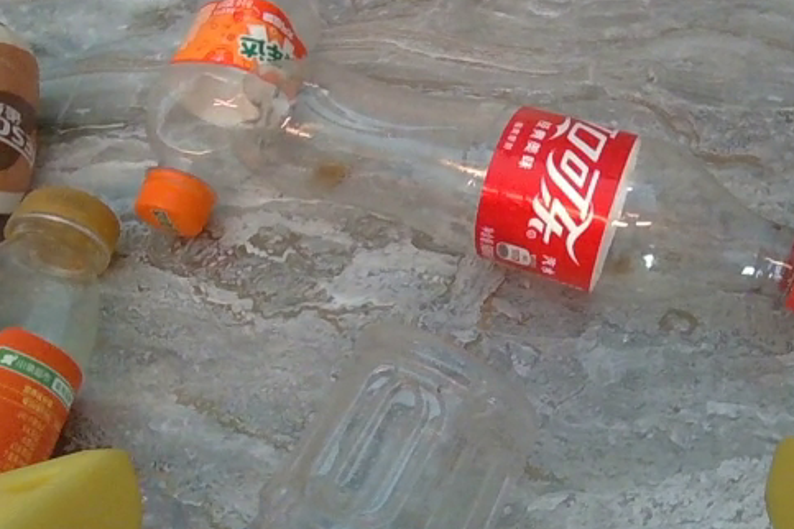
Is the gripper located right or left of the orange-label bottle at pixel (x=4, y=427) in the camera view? right
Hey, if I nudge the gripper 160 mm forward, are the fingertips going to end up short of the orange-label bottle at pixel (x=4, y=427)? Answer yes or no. no
